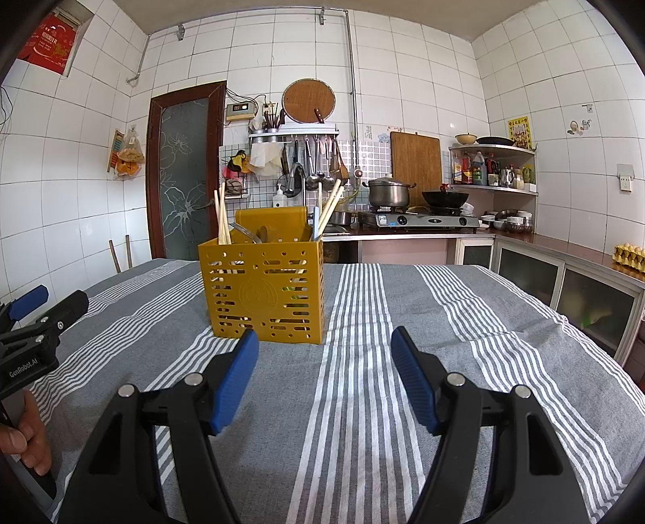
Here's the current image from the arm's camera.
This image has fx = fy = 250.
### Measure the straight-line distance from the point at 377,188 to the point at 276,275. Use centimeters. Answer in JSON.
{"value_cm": 121.8}

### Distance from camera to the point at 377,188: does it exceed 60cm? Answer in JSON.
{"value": true}

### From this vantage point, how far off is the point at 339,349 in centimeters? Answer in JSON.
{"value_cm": 28.0}

